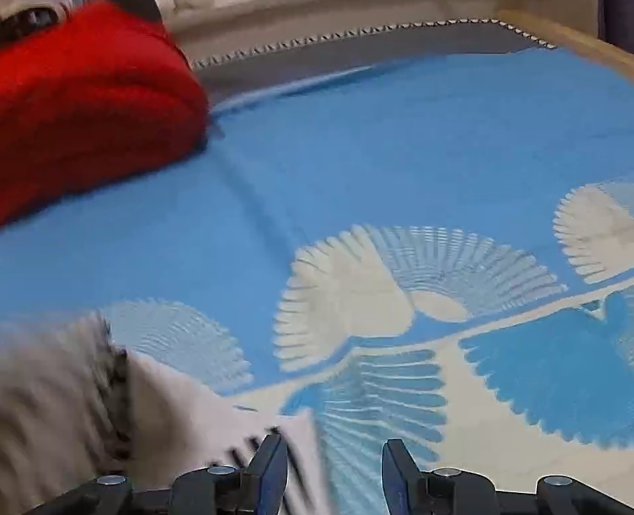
Q1. I need to know which of the bed located at (407, 152) and the surface at (628, 41) is farther from the camera.
A1. the surface at (628, 41)

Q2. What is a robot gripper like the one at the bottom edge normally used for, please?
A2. It is normally used for grasping and holding objects.

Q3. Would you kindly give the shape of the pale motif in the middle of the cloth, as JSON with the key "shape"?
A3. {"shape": "fan-like"}

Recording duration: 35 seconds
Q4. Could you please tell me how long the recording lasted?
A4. The recording lasted 35 seconds.

Q5. What distance is the surface at (244, 204) from the camera at? No need to be exact.
A5. approx. 59 cm

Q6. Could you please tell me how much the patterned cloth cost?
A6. Can't tell from the photo.

